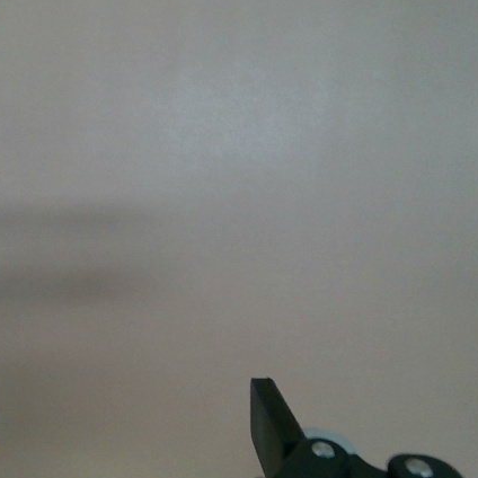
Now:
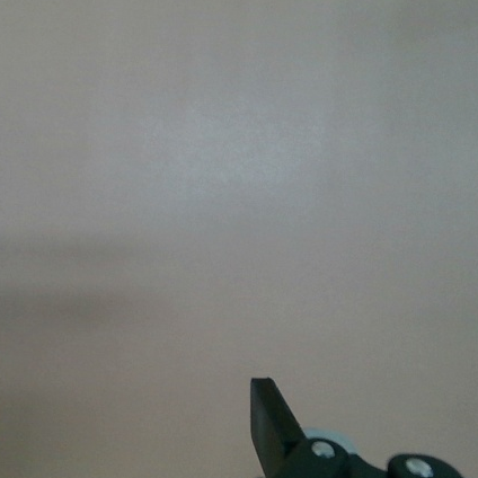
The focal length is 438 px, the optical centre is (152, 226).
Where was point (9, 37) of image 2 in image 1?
out of view
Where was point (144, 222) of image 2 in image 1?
[136, 202]
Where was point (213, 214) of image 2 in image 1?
[209, 191]
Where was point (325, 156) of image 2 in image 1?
[328, 124]
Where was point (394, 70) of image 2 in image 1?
[404, 25]
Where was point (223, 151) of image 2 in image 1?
[218, 122]
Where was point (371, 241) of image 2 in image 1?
[378, 214]
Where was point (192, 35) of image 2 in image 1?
out of view
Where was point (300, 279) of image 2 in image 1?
[302, 256]
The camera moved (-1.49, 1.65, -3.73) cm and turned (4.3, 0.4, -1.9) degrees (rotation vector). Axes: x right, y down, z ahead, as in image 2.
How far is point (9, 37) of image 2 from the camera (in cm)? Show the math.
Match in image 1: out of view, so can't triangulate
Depth by eye ≈ 60.1 cm
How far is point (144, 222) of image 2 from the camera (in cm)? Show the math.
Match in image 1: (136, 202)
Lens distortion: small
Corrected for the turn = (136, 202) rotated by (-4.3, -0.4, 1.9) degrees = (133, 234)
Parallax in y = 234 − 222 = 12 px
Pixels from centre = 234 − 226 = 8 px
Depth = (focal length × move down − pixels from centre × move ahead) ÷ parallax = (438 × 1.65 − 8 × (-3.73)) ÷ 12 = (722.7 − (-29.84)) ÷ 12 = 752.54 ÷ 12 = 62.7 cm
